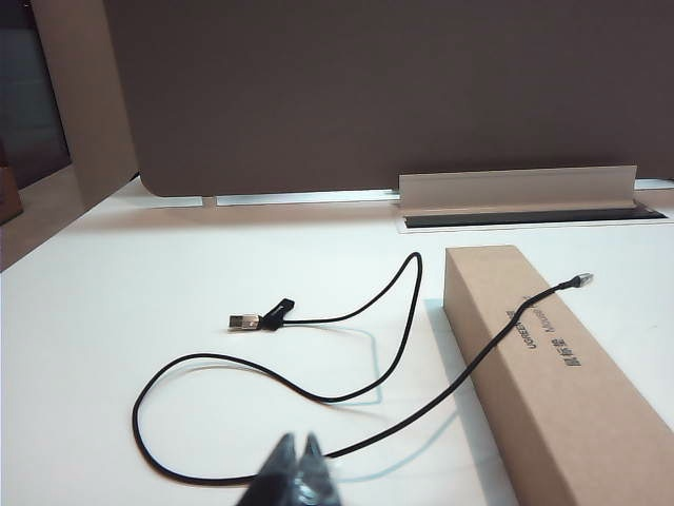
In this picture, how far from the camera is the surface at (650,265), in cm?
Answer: 55.7 cm
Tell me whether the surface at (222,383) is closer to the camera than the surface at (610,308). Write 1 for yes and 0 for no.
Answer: 1
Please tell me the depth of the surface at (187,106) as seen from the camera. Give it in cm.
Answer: 73.2 cm
